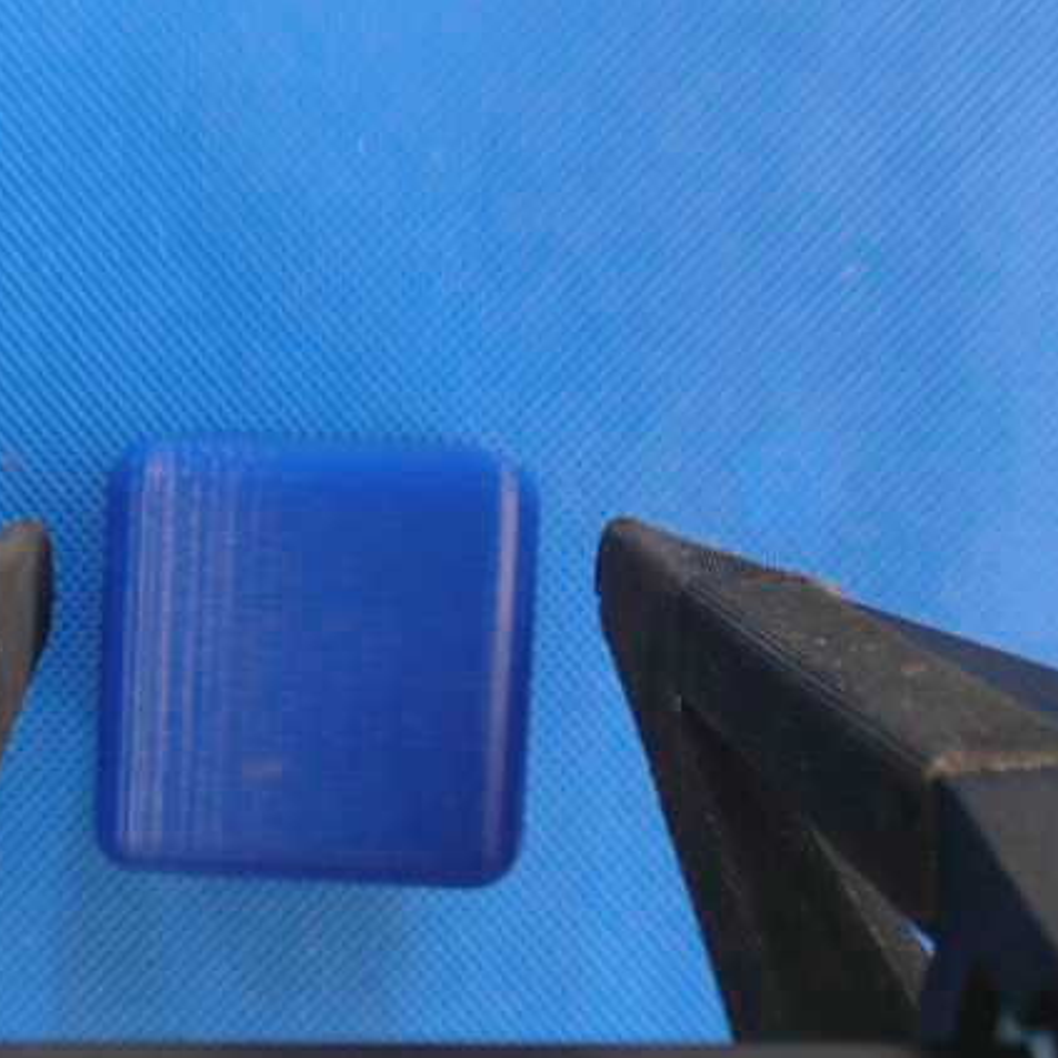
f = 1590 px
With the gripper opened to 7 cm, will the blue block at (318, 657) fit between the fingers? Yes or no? yes
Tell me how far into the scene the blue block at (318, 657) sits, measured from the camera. About 14.7 cm from the camera.
